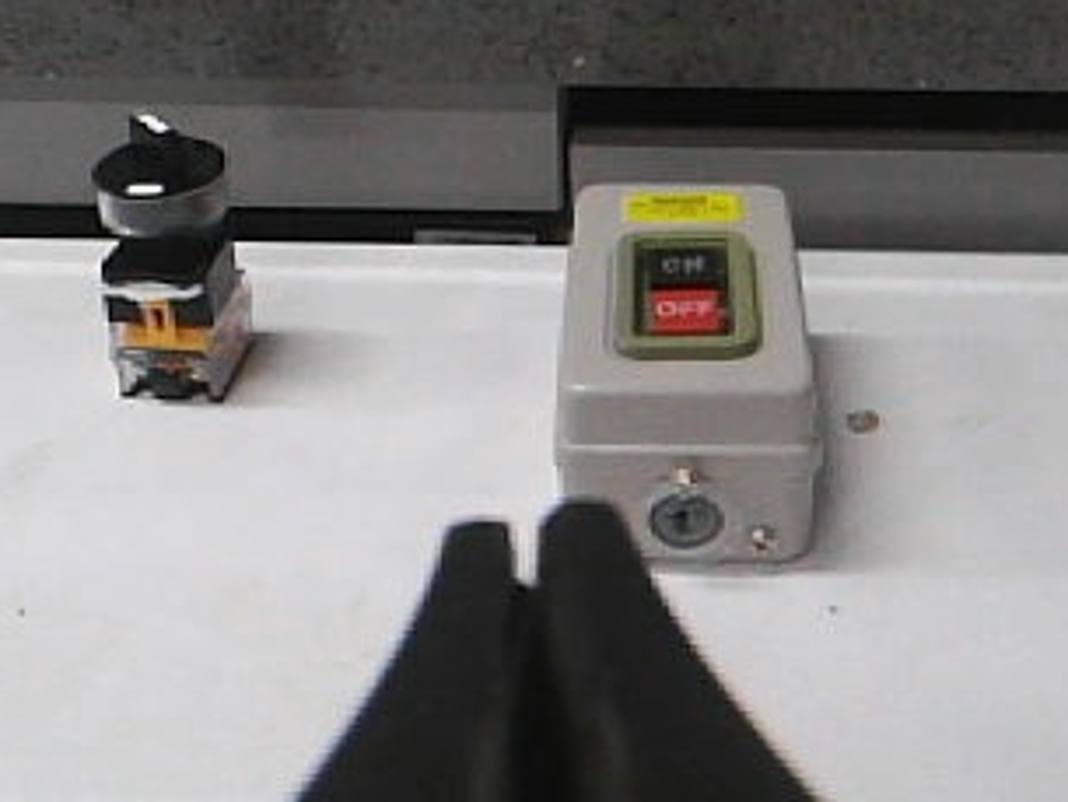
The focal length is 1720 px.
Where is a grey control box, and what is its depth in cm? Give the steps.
Position in the image: (688, 379)
Opposite edges: (562, 374), (810, 374)
Size in the image = 810 - 562 = 248 px
Real size ≈ 5.5 cm
Distance = focal length × real size / size in the image = 1720 × 5.5 / 248 = 38.1 cm
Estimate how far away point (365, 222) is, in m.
0.551
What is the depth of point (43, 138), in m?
0.544
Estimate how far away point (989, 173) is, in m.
0.517
